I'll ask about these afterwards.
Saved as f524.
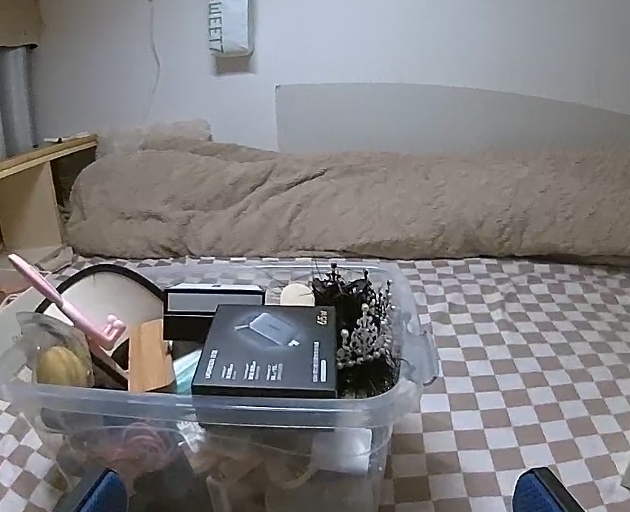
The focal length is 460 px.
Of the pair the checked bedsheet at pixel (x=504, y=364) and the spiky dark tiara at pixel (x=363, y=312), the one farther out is the checked bedsheet.
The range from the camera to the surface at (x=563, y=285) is 888 millimeters.
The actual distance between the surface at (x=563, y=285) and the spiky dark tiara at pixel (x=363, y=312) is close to 685 millimeters.
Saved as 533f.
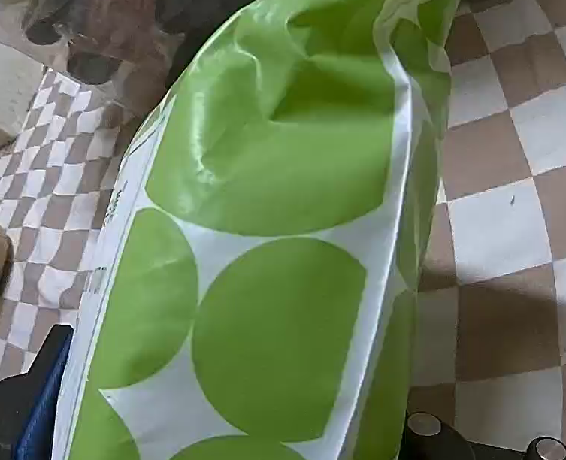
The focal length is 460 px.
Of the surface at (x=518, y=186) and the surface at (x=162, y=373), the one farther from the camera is the surface at (x=518, y=186).
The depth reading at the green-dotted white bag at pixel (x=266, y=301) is 66 millimeters.
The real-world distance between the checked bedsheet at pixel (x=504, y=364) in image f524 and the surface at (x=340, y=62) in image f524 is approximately 973 millimeters.
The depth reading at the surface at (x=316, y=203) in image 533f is 70 millimeters.
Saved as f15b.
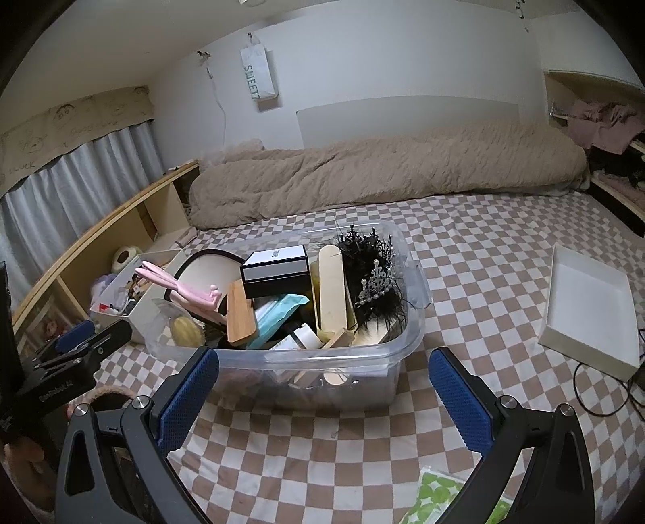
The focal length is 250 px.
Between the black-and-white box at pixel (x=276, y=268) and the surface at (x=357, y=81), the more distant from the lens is the surface at (x=357, y=81).
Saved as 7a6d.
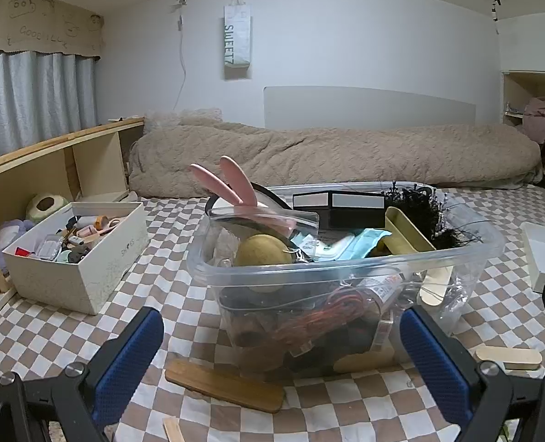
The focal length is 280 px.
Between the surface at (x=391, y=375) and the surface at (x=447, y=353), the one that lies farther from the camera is the surface at (x=391, y=375).
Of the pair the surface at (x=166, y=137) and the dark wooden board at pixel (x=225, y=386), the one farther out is the surface at (x=166, y=137).
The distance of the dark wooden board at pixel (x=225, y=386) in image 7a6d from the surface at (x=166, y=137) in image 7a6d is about 968 millimeters.
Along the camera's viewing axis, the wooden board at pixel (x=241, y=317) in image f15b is 330 millimeters out.
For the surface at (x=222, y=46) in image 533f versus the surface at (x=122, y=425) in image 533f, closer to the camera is the surface at (x=122, y=425) in image 533f.
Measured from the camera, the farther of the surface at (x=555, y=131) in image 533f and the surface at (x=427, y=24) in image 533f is the surface at (x=555, y=131) in image 533f.
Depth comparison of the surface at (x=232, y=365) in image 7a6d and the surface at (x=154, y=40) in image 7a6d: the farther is the surface at (x=154, y=40) in image 7a6d.
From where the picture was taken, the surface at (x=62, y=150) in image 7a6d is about 893 millimeters away.
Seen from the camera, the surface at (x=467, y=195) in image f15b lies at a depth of 812 millimeters.
